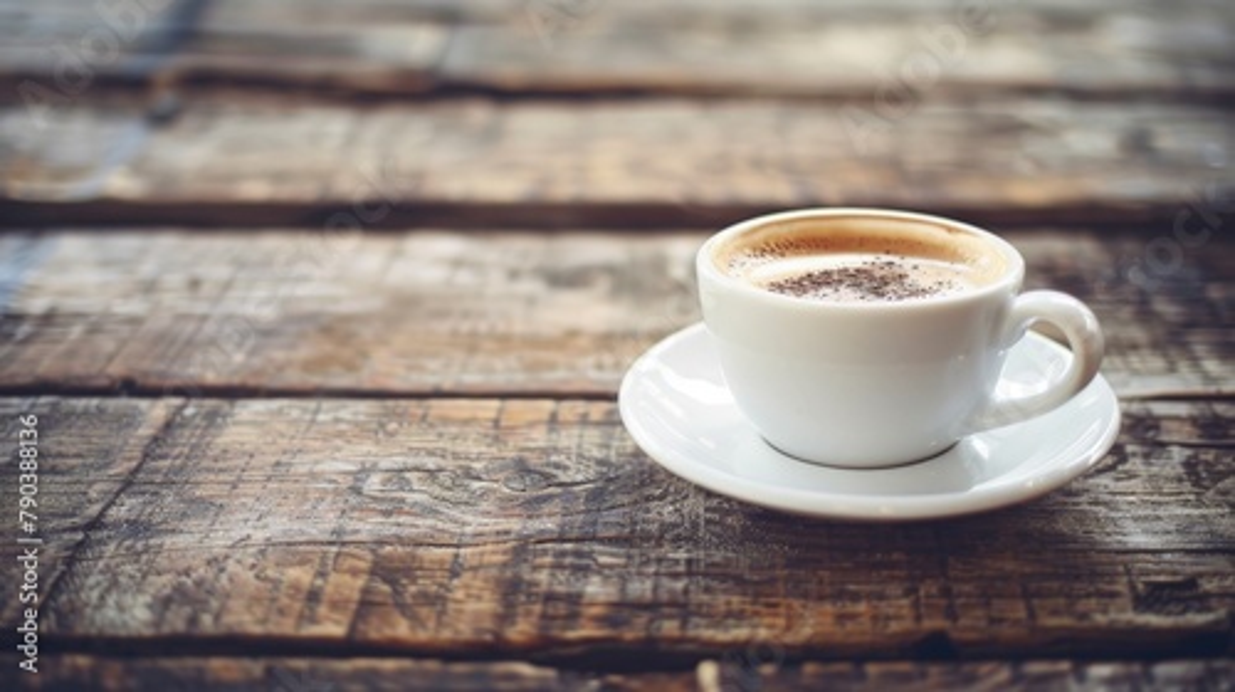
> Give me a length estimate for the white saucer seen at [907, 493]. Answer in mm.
144 mm
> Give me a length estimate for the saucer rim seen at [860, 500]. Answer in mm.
126 mm
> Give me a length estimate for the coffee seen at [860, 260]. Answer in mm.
94 mm
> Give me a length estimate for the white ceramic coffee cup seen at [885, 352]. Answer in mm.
113 mm
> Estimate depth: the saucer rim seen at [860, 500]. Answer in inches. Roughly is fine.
19 in
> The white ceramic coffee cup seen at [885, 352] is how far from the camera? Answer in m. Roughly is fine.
0.52 m
